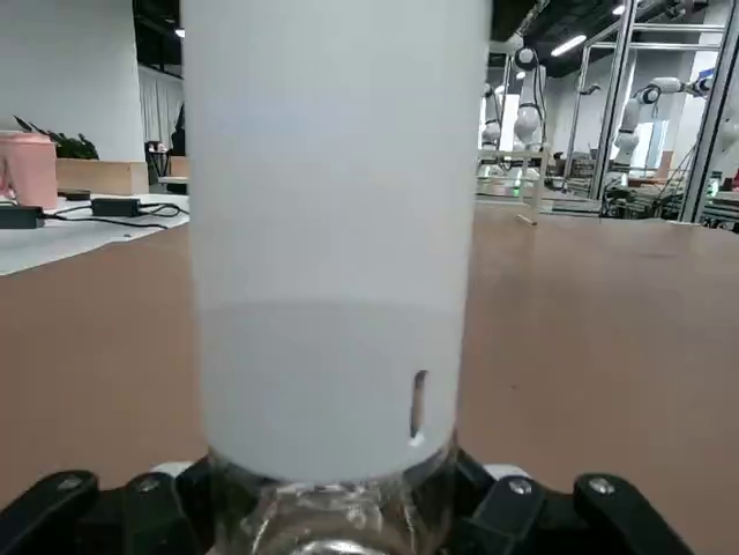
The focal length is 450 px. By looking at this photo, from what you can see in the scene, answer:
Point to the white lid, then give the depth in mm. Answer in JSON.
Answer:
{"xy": [335, 231], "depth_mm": 76}

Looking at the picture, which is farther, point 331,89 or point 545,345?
point 545,345

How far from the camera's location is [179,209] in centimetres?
100.9

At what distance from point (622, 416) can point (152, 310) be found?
0.357 m

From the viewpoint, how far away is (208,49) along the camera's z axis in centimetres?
7.4

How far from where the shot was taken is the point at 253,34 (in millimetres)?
70

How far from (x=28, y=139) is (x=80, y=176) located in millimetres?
405

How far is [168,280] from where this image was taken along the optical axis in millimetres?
466

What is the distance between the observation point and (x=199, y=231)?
0.086 m

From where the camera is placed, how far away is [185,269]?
511 mm

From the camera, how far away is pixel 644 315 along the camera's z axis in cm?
43.1

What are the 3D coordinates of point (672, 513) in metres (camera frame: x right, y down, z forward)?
(0.123, 0.094, 0.182)

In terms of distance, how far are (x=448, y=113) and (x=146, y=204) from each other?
117.2 cm

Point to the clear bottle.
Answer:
[335,527]

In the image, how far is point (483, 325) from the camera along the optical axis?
38.1 cm

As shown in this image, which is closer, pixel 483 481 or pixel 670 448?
pixel 483 481

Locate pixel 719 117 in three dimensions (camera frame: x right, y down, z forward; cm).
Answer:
(97.3, -46.5, 124.1)

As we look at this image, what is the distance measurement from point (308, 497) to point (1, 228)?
34.60 inches

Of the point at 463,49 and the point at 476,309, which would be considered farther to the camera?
the point at 476,309
